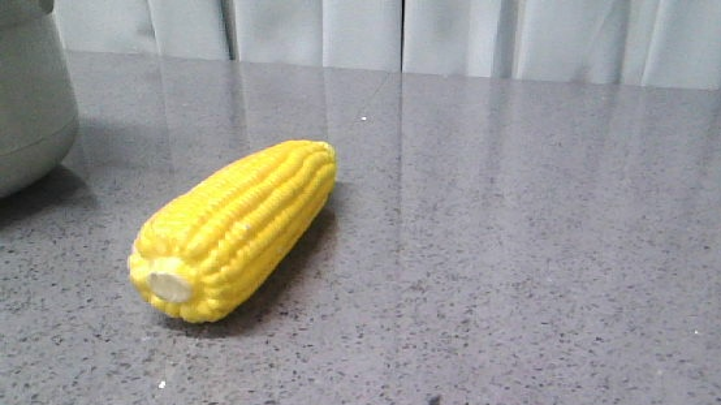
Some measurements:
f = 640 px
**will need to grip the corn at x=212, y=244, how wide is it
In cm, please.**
5.0 cm.

